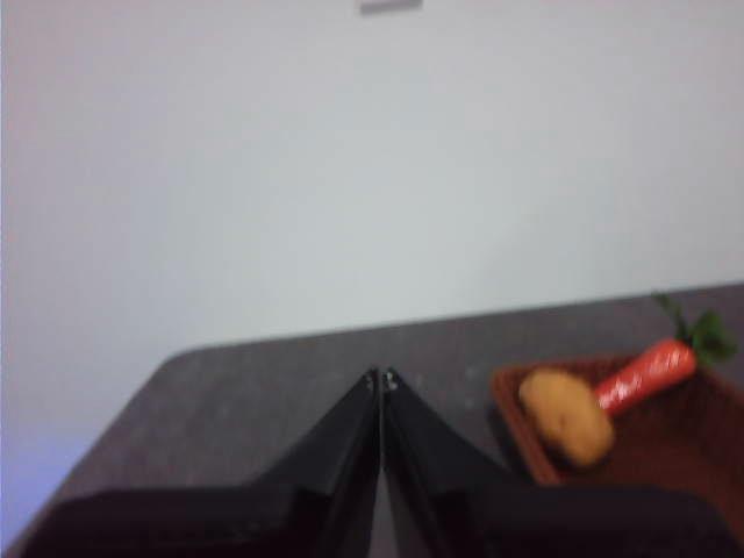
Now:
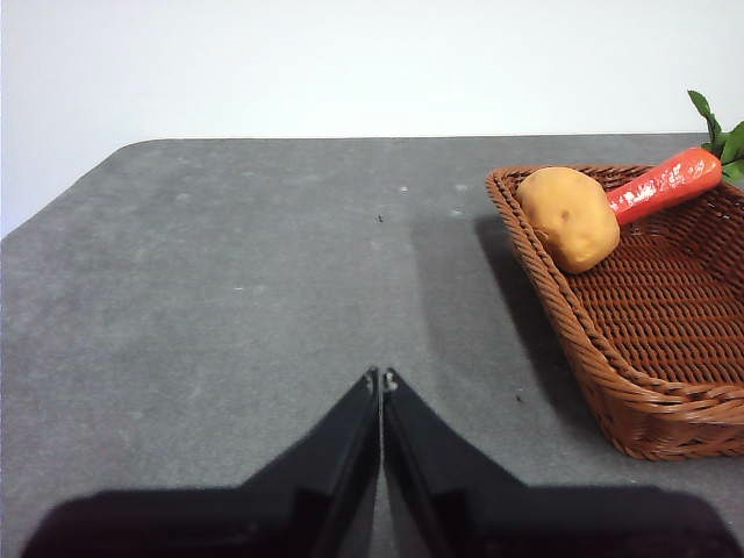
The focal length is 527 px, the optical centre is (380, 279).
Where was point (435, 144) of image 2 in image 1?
[443, 329]
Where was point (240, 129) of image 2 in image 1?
[269, 331]
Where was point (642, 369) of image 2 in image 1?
out of view
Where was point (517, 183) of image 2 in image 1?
[518, 384]
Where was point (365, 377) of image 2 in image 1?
on the gripper
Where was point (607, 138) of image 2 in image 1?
[599, 308]
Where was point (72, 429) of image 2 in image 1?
out of view
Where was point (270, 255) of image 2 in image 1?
hidden
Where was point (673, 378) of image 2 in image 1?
out of view
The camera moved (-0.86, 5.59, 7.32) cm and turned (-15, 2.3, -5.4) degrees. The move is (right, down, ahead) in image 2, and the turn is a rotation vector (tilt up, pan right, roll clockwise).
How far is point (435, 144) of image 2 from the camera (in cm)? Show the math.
Match in image 1: (443, 329)
Lens distortion: small
Corrected for the turn = (443, 329) rotated by (15, -2.3, 5.4) degrees = (424, 195)
Disparity in y = 195 - 144 = 51 px
Pixels from centre = 195 - 279 = -84 px
Depth = (focal length × move down - pixels from centre × move ahead) / disparity = (527 × 5.59 - (-84) × 7.32) / 51 = (2945.93 - (-614.88)) / 51 = 3560.81 / 51 = 69.8 cm
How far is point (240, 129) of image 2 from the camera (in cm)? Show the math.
Match in image 1: (269, 331)
Lens distortion: small
Corrected for the turn = (269, 331) rotated by (15, -2.3, 5.4) degrees = (247, 180)
Disparity in y = 180 - 129 = 51 px
Pixels from centre = 180 - 279 = -99 px
Depth = (focal length × move down - pixels from centre × move ahead) / disparity = (527 × 5.59 - (-99) × 7.32) / 51 = (2945.93 - (-724.68)) / 51 = 3670.61 / 51 = 72.0 cm
